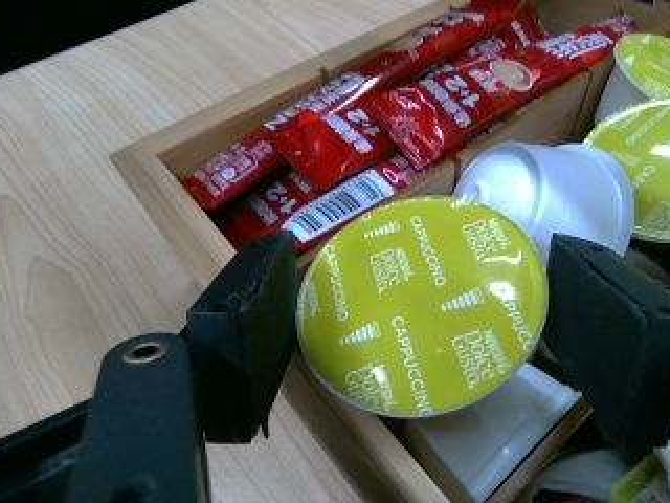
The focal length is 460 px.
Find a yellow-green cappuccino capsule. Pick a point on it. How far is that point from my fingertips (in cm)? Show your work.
Where the fingertips would meet: at (420, 277), depth ≈ 11.2 cm
Yellow-green cappuccino capsule: at (423, 300), depth ≈ 7.9 cm
Ahead = object depth - fingertip depth = 7.9 - 11.2 = -3.3 cm
Right of the fingertips ≈ -0.2 cm
Down from the fingertips ≈ 0.2 cm
Total distance = √(ahead² + right² + down²) = √((-3.3)² + (-0.2)² + 0.2²) = 3.3 cm
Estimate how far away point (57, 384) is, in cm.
18.0
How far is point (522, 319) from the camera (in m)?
0.074
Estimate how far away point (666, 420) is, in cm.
6.7
